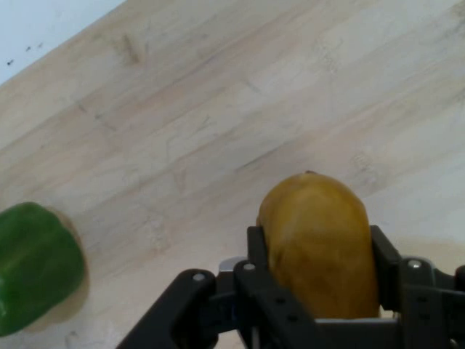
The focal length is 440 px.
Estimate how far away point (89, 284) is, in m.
0.303
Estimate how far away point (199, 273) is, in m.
0.137
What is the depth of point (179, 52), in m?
0.301
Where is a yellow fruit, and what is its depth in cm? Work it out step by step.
Location: (314, 221)
Endpoints: (268, 254), (370, 240)
Span in the image = √((370 − 268)² + (254 − 240)²) = 103 px
Physical span ≈ 3.7 cm
Depth = focal length × physical span ÷ span in the image = 440 × 3.7 ÷ 103 = 15.8 cm
